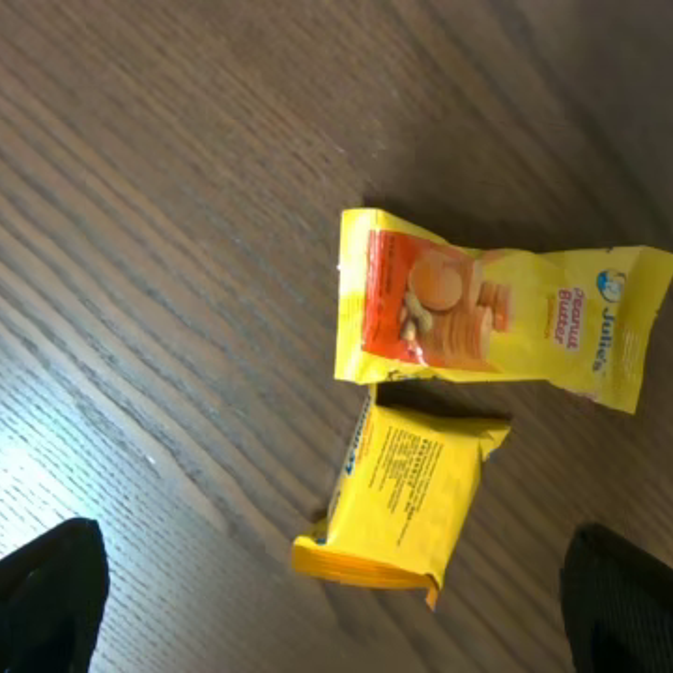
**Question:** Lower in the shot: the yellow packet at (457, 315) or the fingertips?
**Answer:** The fingertips

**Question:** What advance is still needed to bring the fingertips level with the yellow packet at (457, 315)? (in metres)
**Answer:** ~0.130 m

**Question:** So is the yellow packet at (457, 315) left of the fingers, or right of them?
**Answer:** Right

